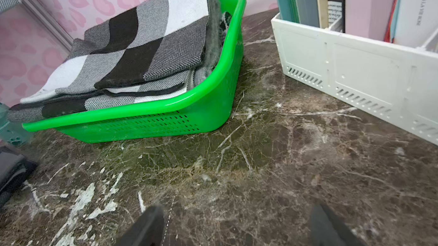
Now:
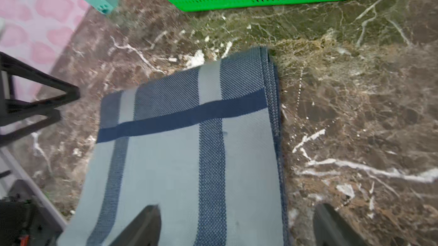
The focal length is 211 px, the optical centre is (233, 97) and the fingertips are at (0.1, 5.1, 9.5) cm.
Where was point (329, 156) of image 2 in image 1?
out of view
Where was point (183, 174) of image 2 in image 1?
out of view
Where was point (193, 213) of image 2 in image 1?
out of view
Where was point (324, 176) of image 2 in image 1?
out of view
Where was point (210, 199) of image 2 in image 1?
out of view
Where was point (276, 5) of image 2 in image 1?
[165, 136]
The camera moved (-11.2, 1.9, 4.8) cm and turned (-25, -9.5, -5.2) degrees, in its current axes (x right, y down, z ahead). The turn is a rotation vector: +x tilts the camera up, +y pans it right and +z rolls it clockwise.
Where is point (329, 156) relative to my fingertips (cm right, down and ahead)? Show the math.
Match in image 1: out of view, so can't triangulate
Depth ~ 20.0 cm
Right of the camera ~ 9.1 cm
Down from the camera ~ 5.2 cm
Offset = (right, down, depth) - fingertips = (9.1, 5.2, 20.0) - (0.1, 5.1, 9.5) = (9.0, 0.1, 10.5) cm
Between the fingers? no
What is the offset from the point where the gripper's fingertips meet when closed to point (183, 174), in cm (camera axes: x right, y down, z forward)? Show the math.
Match in image 1: out of view, so can't triangulate
Depth ~ 23.6 cm
Right of the camera ~ -5.7 cm
Down from the camera ~ 8.0 cm
Offset = (right, down, depth) - fingertips = (-5.7, 8.0, 23.6) - (0.1, 5.1, 9.5) = (-5.8, 2.9, 14.1) cm
Between the fingers? no
